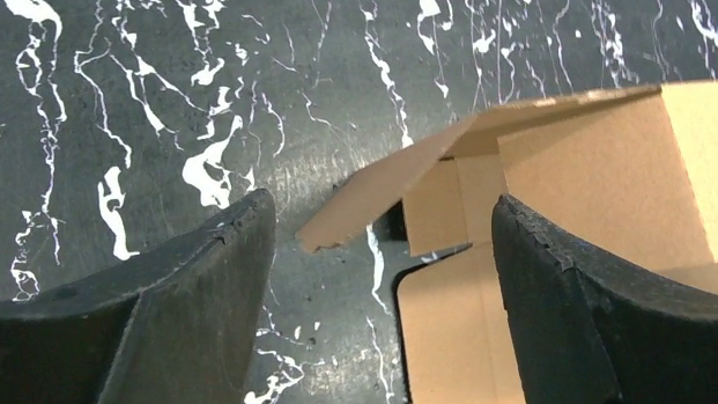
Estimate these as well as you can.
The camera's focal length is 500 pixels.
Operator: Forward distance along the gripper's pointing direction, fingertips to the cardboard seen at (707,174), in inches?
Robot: 0.5
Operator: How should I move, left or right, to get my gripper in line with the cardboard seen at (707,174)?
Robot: right
